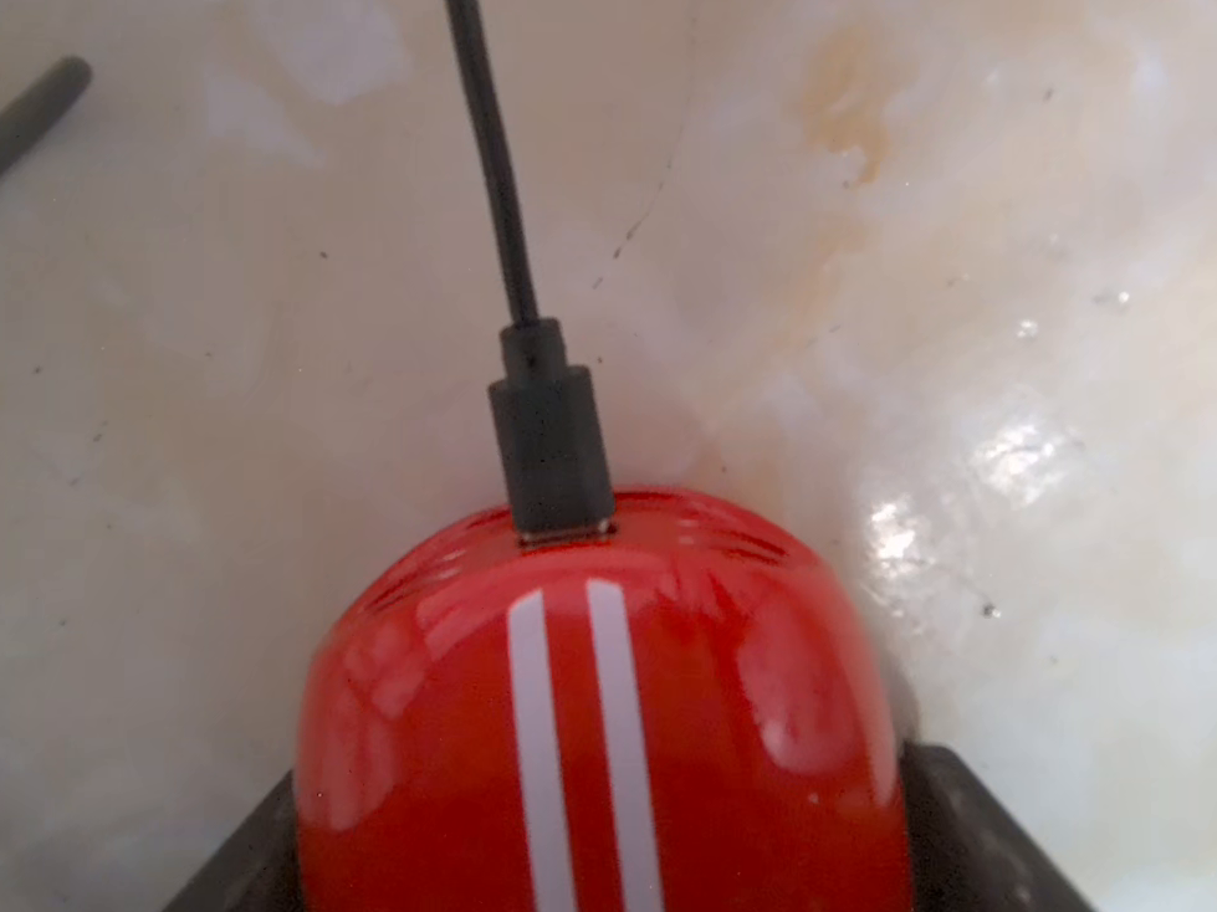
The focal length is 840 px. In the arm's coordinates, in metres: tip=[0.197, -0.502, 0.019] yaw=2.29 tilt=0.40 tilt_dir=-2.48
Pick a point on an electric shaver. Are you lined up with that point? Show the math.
Electric shaver: at (602, 788)
Spot straight below the gripper: (609, 815)
Gap right in the image ≈ -0.001 m
Gap up in the image ≈ 0.018 m
Image right, in the arm's axes = (cos(yaw), sin(yaw)) = (cos(2.29), sin(2.29)) = (-0.659, 0.752)
Image up, in the arm's axes = (-sin(yaw), cos(yaw)) = (-0.752, -0.659)
Move = gap right * image right + gap up * image up = -0.001 * (-0.659, 0.752) + 0.018 * (-0.752, -0.659) = (-0.013, -0.013) m
Goal = tip + move = (0.197, -0.502) + (-0.013, -0.013) = (0.184, -0.515) m
Distance to move = sqrt((-0.013)^2 + (-0.013)^2) = 0.018 m
Lined up (within 0.02 m)? 0.018 < 0.02, so yes
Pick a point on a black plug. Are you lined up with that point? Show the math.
Black plug: at (551, 452)
Spot straight below the gripper: (609, 815)
Gap right in the image ≈ -0.006 m
Gap up in the image ≈ 0.041 m
Image right, in the arm's axes = (cos(yaw), sin(yaw)) = (cos(2.29), sin(2.29)) = (-0.659, 0.752)
Image up, in the arm's axes = (-sin(yaw), cos(yaw)) = (-0.752, -0.659)
Move = gap right * image right + gap up * image up = -0.006 * (-0.659, 0.752) + 0.041 * (-0.752, -0.659) = (-0.027, -0.032) m
Goal = tip + move = (0.197, -0.502) + (-0.027, -0.032) = (0.170, -0.534) m
Distance to move = sqrt((-0.027)^2 + (-0.032)^2) = 0.042 m
Lined up (within 0.02 m)? 0.042 >= 0.02, so no
